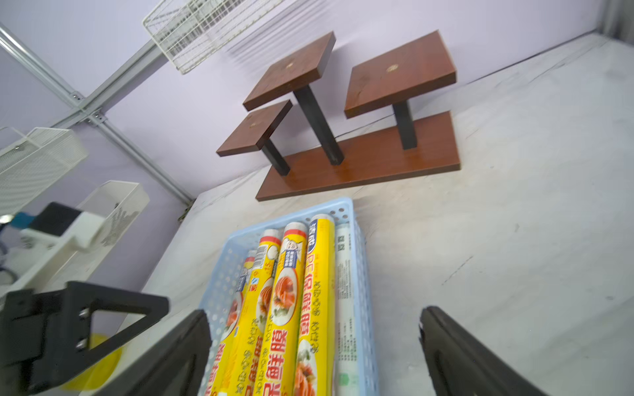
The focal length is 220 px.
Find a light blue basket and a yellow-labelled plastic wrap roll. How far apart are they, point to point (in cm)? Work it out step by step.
Light blue basket: at (243, 241), depth ~ 42.7 cm
Yellow-labelled plastic wrap roll: at (315, 348), depth ~ 22.4 cm
Difference across the image ~ 15.0 cm
Depth difference = 42.7 - 22.4 = 20.3 cm
Total distance = sqrt(difference across the image**2 + depth difference**2) = sqrt(15.0**2 + 20.3**2) = 25.2 cm
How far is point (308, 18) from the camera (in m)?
0.463
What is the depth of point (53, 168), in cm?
50.5
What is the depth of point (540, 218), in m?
0.272
